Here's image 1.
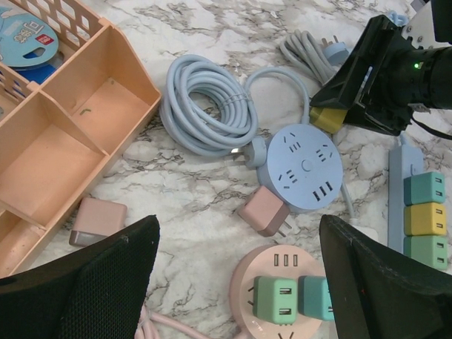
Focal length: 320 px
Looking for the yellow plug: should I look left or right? Right.
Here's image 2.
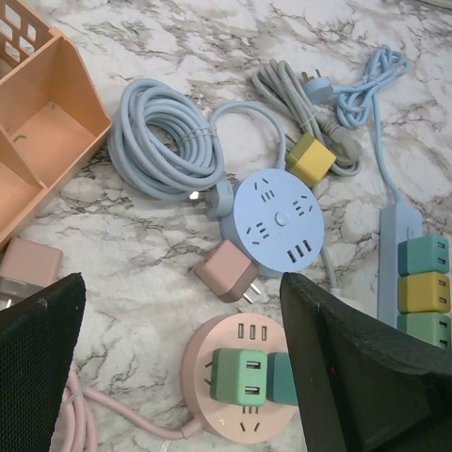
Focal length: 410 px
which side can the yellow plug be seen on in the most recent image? Right.
